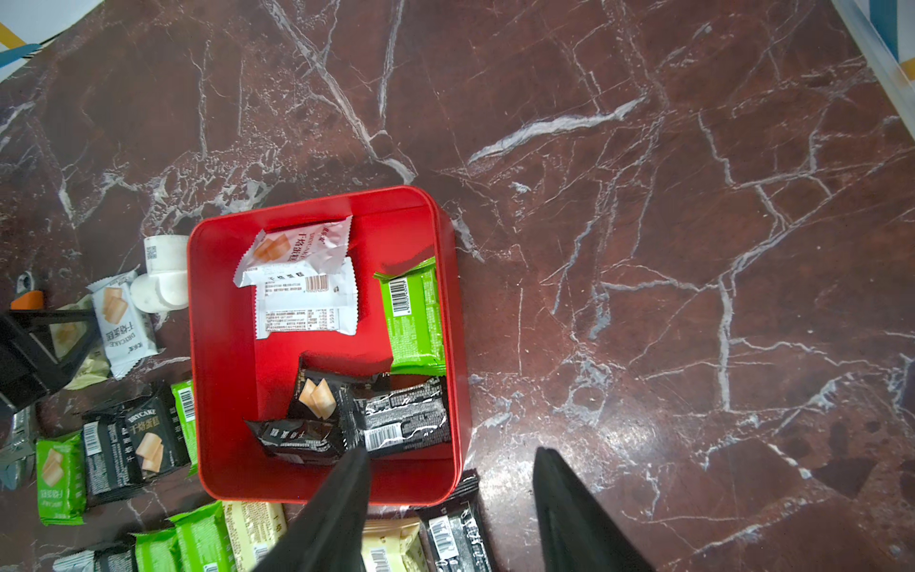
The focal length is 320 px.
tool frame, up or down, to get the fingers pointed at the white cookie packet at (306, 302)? down
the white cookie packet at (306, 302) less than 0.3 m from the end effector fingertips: Yes.
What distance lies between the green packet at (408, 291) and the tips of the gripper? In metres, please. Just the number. 0.157
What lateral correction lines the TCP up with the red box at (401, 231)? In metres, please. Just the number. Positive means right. -0.041
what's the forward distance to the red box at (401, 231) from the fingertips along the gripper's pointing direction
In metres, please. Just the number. 0.186
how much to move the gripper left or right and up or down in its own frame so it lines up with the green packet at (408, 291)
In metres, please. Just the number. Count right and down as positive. [-0.033, 0.026]
